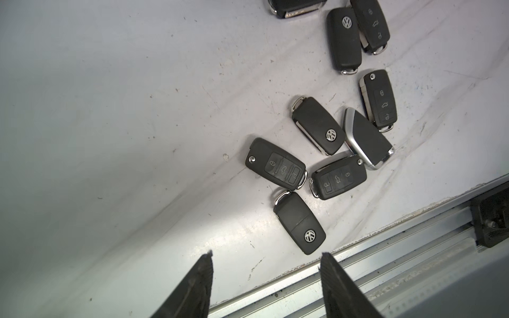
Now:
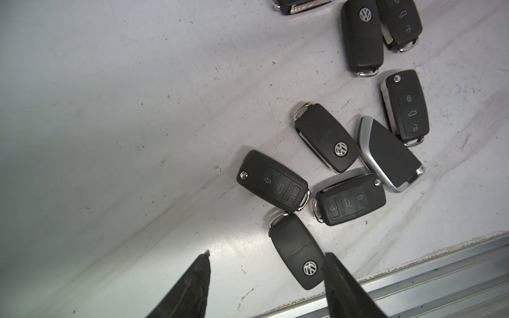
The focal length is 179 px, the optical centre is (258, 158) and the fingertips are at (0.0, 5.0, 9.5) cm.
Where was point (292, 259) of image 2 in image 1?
[295, 230]
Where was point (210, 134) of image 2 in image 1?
[218, 124]
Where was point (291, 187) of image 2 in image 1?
[292, 169]
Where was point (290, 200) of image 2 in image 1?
[291, 179]
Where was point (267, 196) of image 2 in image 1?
[272, 177]
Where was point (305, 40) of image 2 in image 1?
[297, 42]
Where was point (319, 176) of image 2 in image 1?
[313, 159]
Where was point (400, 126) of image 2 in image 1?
[376, 115]
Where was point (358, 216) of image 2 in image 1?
[346, 190]
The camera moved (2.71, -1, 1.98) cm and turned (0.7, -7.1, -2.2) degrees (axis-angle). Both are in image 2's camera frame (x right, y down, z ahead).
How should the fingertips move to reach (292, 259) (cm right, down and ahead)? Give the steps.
Same point in image 1: (295, 230)
Lens distortion: small
Corrected for the turn = (295, 230) rotated by (-0.7, 7.1, 2.2) degrees = (316, 237)
Shift in x = 316 − 292 = 24 px
Pixels from centre = 316 − 258 = 58 px
Depth = (focal length × move right − pixels from centre × move ahead) ÷ shift = (179 × 2.71 − 58 × 1.98) ÷ 24 = (485.09 − 114.84) ÷ 24 = 370.25 ÷ 24 = 15.4 cm
Right of the camera ≈ 2.9 cm
Down from the camera ≈ 8.2 cm
Offset = (right, down, depth) − fingertips = (2.9, 8.2, 15.4) − (0.0, 5.0, 9.5) = (2.9, 3.2, 5.9) cm
Is that point where the fingertips would close? no
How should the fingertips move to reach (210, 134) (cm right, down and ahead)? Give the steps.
Same point in image 1: (218, 124)
Lens distortion: small
Corrected for the turn = (218, 124) rotated by (-0.7, 7.1, 2.2) degrees = (242, 126)
Shift in x = 242 − 210 = 32 px
Pixels from centre = 242 − 258 = -16 px
Depth = (focal length × move right − pixels from centre × move ahead) ÷ shift = (179 × 2.71 − (-16) × 1.98) ÷ 32 = (485.09 − (-31.68)) ÷ 32 = 516.77 ÷ 32 = 16.1 cm
Right of the camera ≈ -4.3 cm
Down from the camera ≈ -2.0 cm
Offset = (right, down, depth) − fingertips = (-4.3, -2.0, 16.1) − (0.0, 5.0, 9.5) = (-4.3, -7.0, 6.6) cm
Is that point where the fingertips would close? no
